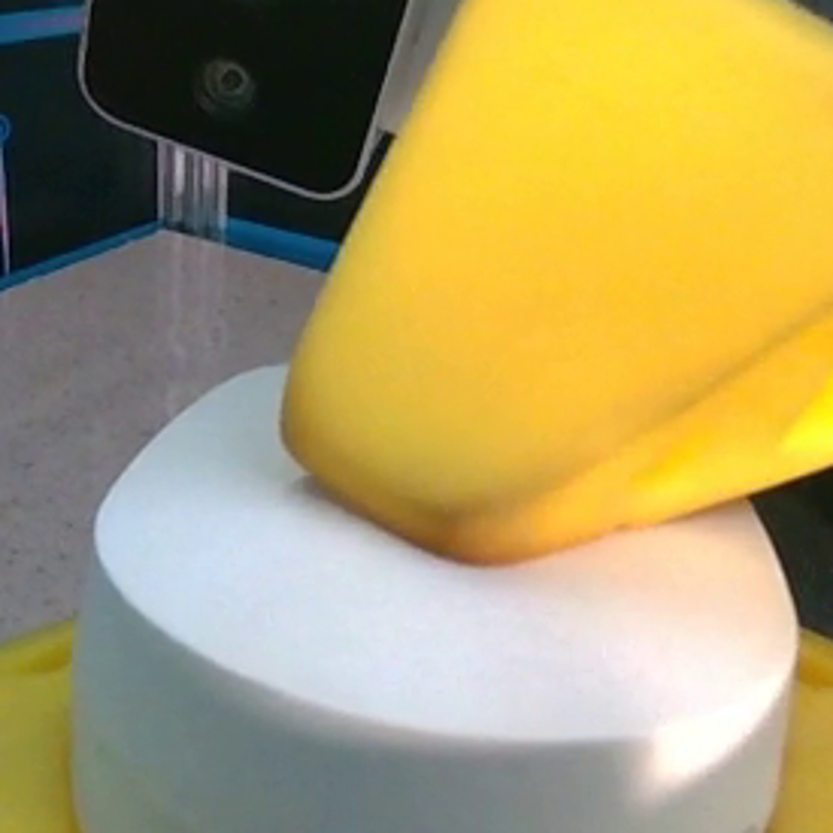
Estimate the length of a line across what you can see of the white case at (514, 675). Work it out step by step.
True size: about 3.6 cm
Edge pixels: (74, 675), (792, 675)
Size in the image = 792 - 74 = 718 px
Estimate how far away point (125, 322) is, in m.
0.682
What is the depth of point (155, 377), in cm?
62.0
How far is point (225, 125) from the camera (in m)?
0.159
